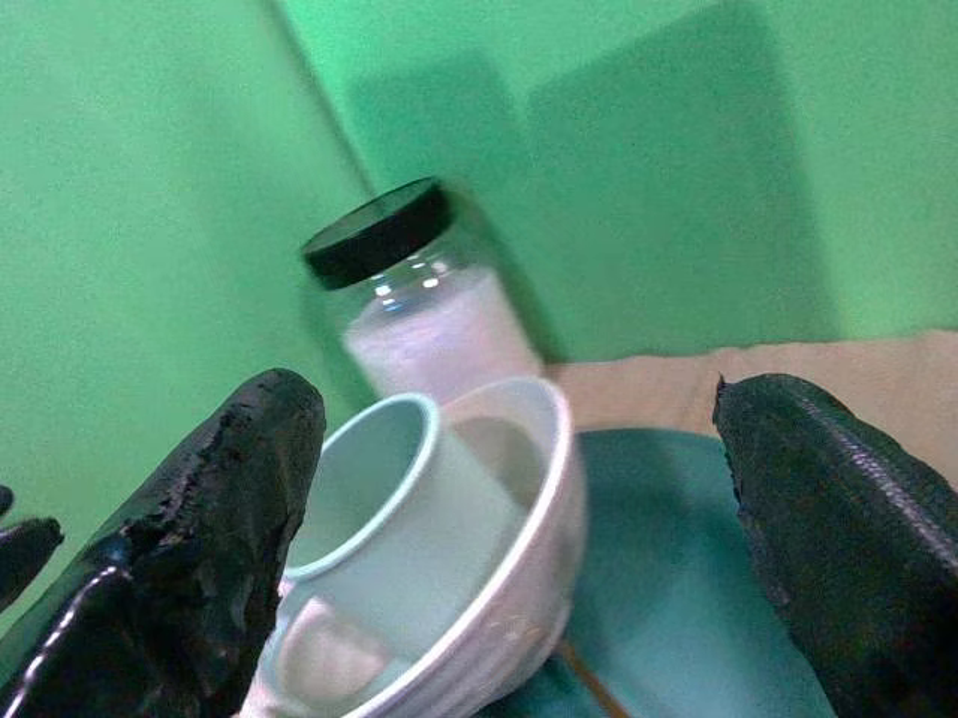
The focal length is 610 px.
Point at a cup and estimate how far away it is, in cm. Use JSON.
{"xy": [410, 524], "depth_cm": 19.8}
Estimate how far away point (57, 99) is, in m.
0.342
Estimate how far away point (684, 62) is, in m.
0.272
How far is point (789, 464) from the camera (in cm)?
7.8
